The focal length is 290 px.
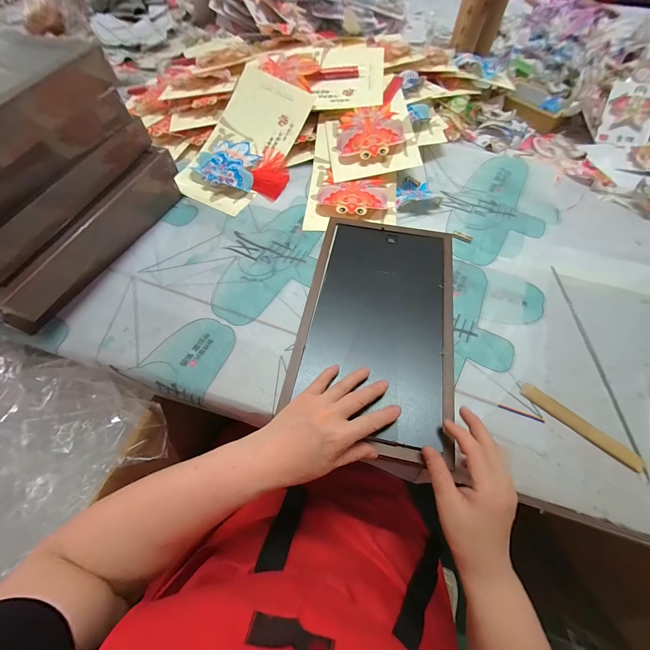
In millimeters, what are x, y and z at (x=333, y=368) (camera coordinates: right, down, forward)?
(10, 53, 346)

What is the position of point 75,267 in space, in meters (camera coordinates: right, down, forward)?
(-0.370, -0.085, 0.426)

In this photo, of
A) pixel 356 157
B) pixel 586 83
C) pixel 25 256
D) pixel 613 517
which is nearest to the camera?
pixel 613 517

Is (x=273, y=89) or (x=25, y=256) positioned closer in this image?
(x=25, y=256)

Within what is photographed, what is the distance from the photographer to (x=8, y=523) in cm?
42.2

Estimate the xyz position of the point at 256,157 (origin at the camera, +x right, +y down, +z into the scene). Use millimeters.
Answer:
(-146, -354, 606)

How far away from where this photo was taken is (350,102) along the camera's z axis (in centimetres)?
61.2

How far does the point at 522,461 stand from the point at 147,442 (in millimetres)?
524

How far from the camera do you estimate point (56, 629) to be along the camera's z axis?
0.666 feet

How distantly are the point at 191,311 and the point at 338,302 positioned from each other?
0.755 feet

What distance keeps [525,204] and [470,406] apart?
0.45m

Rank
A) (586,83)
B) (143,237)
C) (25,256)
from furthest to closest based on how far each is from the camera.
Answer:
(586,83) → (143,237) → (25,256)

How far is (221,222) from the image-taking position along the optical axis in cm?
53.9

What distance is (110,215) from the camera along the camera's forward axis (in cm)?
45.0

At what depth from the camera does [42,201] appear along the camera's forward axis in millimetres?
389

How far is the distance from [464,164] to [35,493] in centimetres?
101.7

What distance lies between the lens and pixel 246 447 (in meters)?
0.27

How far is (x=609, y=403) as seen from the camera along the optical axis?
38.1 centimetres

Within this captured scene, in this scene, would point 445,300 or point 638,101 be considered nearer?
point 445,300

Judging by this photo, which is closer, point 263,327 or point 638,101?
point 263,327

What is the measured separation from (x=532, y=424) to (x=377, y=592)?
27.5 cm

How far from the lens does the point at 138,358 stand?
411 millimetres

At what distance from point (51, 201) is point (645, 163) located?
43.75 inches
